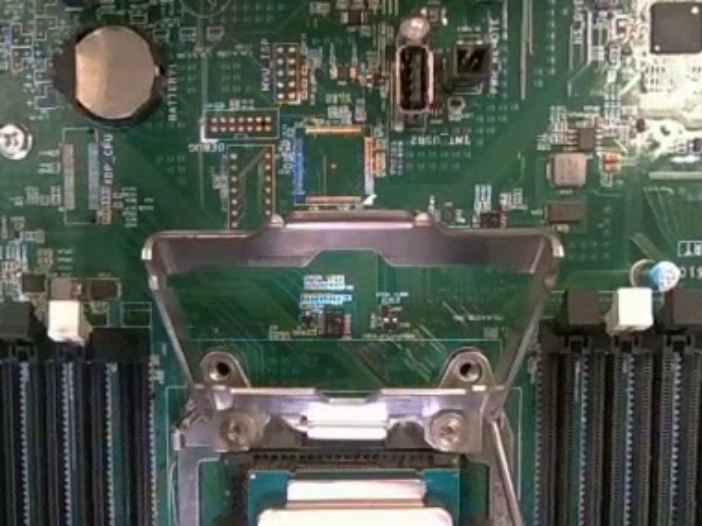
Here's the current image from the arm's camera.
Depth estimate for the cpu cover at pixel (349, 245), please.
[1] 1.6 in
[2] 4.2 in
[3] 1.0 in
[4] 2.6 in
[2] 4.2 in
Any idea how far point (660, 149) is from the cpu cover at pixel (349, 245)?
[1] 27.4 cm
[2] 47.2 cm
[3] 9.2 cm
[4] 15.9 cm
[3] 9.2 cm
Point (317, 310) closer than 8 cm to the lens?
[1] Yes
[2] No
[2] No
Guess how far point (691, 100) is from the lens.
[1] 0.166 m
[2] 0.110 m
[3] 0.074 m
[1] 0.166 m
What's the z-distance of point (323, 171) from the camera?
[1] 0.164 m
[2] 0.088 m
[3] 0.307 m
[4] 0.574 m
[1] 0.164 m
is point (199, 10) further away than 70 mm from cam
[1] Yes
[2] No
[1] Yes
